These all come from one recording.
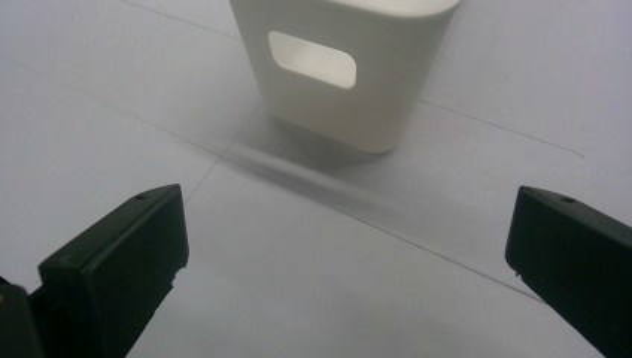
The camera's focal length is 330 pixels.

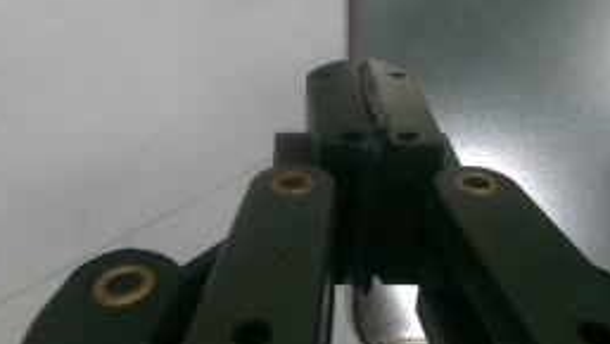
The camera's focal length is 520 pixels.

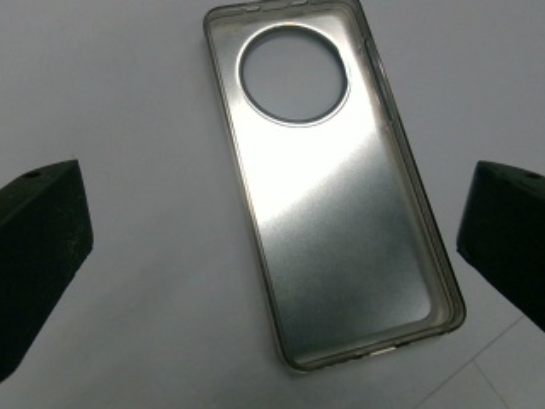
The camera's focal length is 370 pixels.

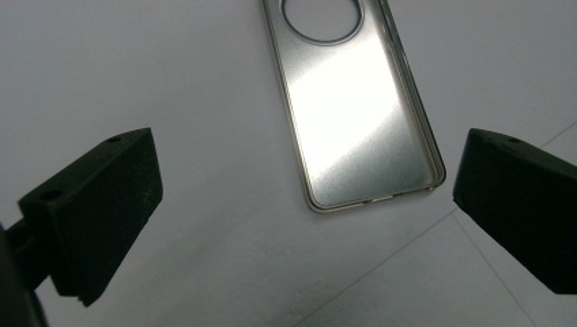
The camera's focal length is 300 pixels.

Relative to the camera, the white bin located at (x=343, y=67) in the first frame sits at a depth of 22.3 centimetres.
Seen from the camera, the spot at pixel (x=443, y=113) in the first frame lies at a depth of 20.3 centimetres.
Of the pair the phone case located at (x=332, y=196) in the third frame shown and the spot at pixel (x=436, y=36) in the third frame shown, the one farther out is the spot at pixel (x=436, y=36) in the third frame shown.
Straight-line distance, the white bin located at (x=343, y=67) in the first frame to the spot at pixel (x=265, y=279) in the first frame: 14.8 centimetres.
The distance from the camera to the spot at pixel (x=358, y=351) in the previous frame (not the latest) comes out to 15.2 centimetres.
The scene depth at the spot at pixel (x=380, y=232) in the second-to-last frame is 16.6 centimetres.
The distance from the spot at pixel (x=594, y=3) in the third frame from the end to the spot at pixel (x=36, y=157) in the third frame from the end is 22.3 centimetres.
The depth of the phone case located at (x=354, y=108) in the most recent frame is 17.6 centimetres.
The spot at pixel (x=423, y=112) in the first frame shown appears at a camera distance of 20.5 centimetres.
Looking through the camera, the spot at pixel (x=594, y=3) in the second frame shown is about 15.6 centimetres away.
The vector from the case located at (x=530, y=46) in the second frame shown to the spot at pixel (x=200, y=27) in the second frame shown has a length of 20.0 centimetres.
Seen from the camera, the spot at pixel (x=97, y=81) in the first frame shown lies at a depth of 23.0 centimetres.
